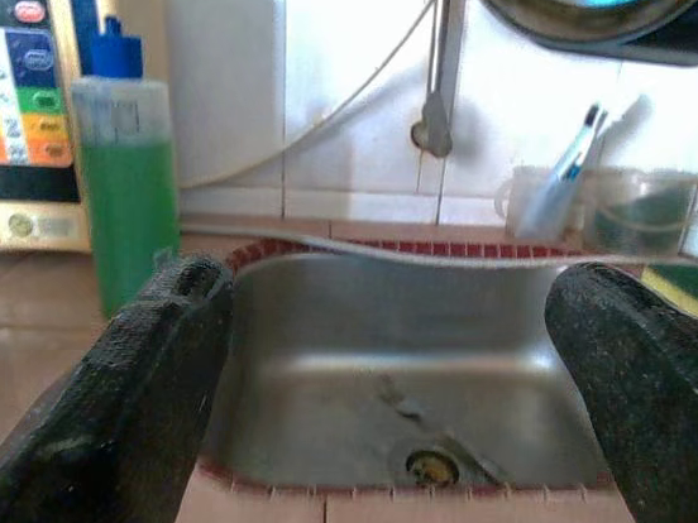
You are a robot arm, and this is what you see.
Input: Point to a sink basin, then give the depth in cm.
Output: (392,361), 59 cm
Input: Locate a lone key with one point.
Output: Not visible.
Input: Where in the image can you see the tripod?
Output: Not visible.
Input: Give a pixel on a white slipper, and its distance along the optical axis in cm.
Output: Not in view.
